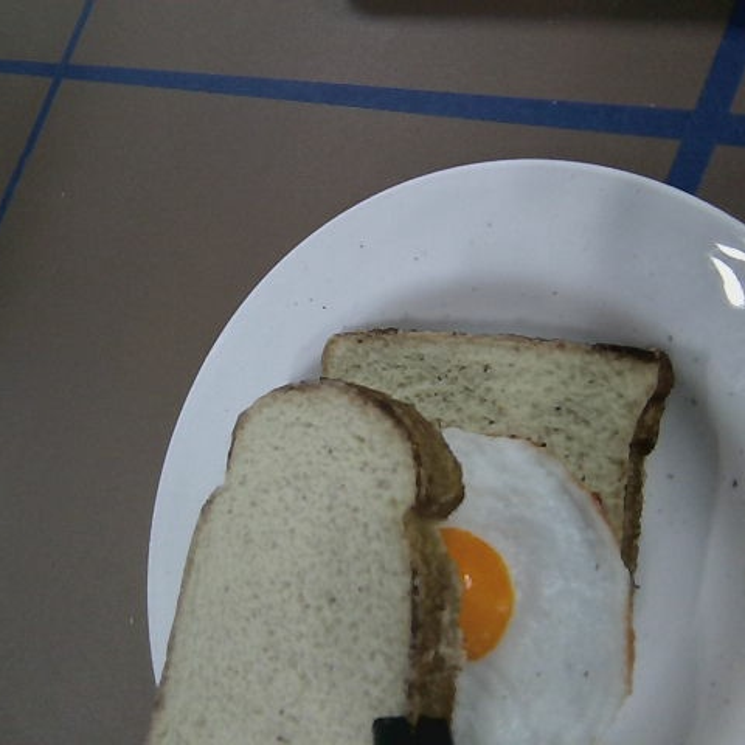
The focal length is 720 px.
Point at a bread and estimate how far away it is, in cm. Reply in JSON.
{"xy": [314, 629], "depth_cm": 14.5}
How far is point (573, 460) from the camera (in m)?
0.19
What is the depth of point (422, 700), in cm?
13.6
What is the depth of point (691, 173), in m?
0.22
